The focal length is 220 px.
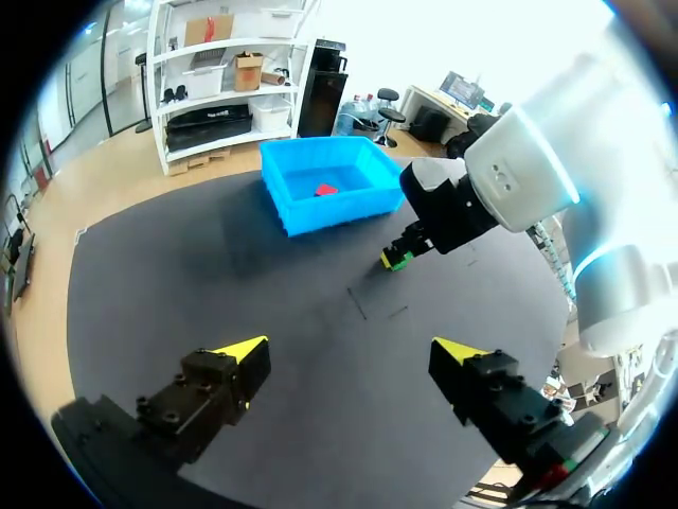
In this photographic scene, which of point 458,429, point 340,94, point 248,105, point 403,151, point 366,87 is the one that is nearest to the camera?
point 458,429

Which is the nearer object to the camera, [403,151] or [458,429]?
[458,429]

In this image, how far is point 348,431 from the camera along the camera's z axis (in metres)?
0.20

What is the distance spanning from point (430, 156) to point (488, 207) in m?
2.65

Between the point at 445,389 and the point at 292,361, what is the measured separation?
186mm

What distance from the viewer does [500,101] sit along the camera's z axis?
1.88m

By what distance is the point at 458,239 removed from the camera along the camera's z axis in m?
0.20

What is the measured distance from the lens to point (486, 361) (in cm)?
6.7

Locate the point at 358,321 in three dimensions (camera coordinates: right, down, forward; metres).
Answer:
(0.012, 0.079, 0.276)

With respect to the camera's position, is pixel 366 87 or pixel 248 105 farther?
pixel 366 87

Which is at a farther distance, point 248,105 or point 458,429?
point 248,105

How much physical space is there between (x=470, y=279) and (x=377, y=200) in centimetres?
22.7

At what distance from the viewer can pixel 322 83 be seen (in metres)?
1.42

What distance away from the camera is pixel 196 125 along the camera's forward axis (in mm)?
1134

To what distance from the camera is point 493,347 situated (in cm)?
30.3

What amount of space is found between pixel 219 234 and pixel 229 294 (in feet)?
0.33

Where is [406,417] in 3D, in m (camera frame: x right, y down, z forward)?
(0.070, 0.193, 0.217)

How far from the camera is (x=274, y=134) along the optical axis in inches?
60.69

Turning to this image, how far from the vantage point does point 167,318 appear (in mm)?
203

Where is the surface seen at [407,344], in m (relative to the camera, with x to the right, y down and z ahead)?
(0.077, 0.112, 0.275)

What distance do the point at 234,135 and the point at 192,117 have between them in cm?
42.0

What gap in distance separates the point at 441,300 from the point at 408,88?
9.013 ft

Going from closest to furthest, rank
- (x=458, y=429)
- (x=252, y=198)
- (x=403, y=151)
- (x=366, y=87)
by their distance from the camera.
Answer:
(x=458, y=429), (x=252, y=198), (x=366, y=87), (x=403, y=151)
